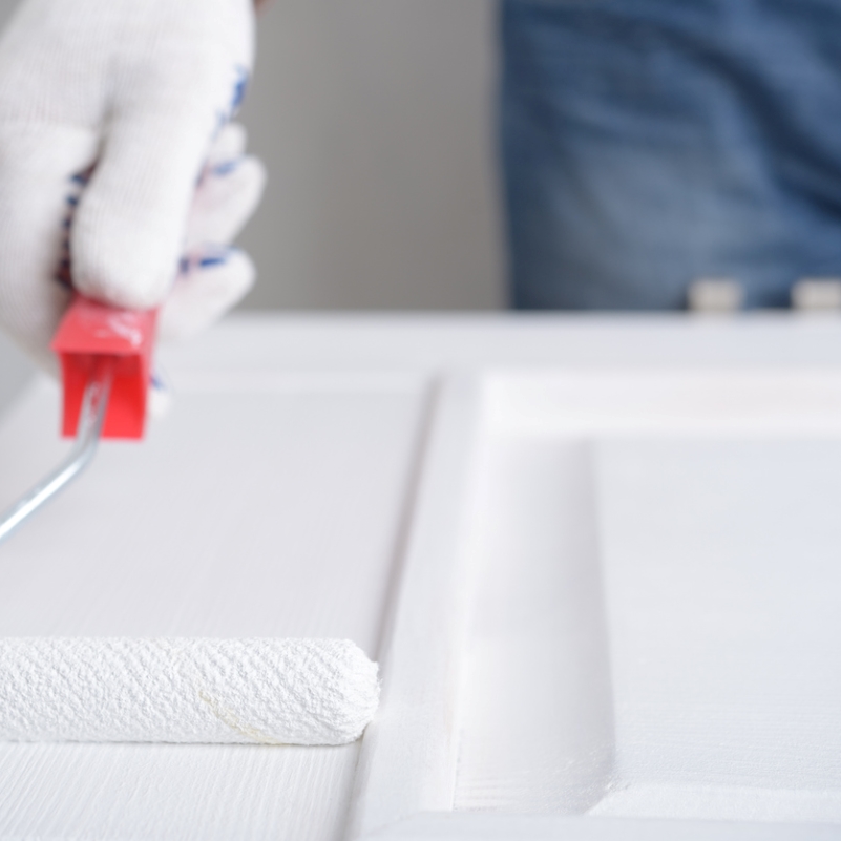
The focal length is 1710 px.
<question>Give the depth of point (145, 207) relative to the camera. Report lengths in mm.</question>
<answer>466</answer>
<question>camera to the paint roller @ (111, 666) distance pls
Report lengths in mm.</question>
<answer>385</answer>
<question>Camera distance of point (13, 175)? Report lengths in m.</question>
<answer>0.494</answer>
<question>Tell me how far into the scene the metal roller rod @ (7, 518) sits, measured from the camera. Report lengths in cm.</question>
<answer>44.4</answer>
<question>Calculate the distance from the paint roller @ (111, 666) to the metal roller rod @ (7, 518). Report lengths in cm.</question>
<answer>7.4</answer>
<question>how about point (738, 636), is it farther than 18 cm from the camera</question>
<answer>yep</answer>
